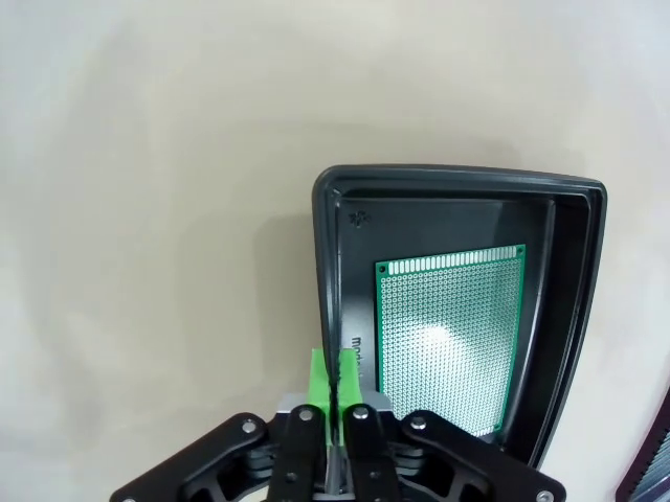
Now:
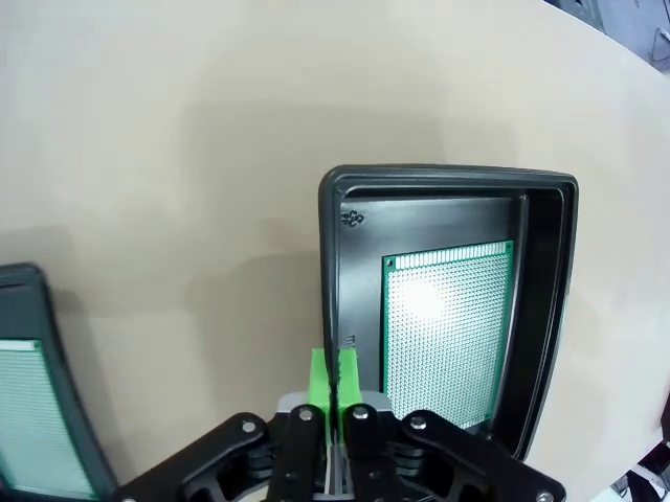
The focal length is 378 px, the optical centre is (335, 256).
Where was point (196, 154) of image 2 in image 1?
out of view
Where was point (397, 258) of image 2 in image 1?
moved
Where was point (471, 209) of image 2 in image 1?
moved
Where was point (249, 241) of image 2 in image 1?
out of view
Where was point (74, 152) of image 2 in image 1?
out of view
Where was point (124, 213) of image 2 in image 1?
out of view
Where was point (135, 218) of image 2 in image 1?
out of view
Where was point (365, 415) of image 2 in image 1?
on the gripper
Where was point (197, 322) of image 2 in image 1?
out of view
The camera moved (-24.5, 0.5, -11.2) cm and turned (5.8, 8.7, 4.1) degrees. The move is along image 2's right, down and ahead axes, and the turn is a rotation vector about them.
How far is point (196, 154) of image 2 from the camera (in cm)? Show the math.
Same point in image 1: out of view, so can't triangulate
Estimated depth ≈ 17.5 cm
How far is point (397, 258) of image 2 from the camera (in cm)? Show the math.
Same point in image 1: it moved, so can't triangulate
Estimated depth ≈ 15.9 cm
